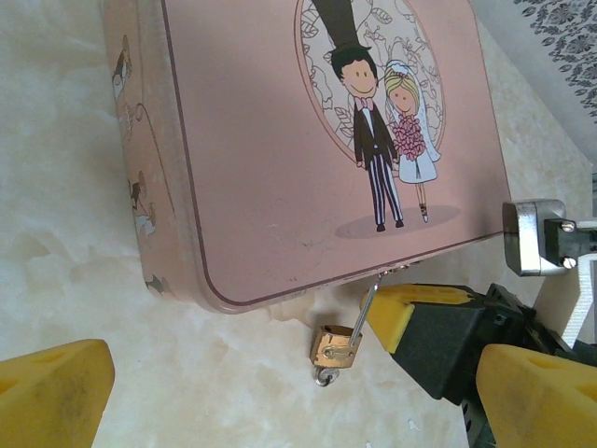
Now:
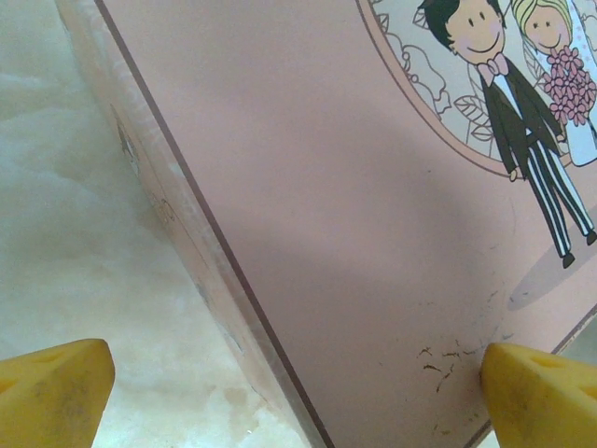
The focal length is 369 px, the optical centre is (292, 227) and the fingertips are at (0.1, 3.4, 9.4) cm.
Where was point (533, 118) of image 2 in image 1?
[381, 141]
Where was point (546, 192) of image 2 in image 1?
[377, 184]
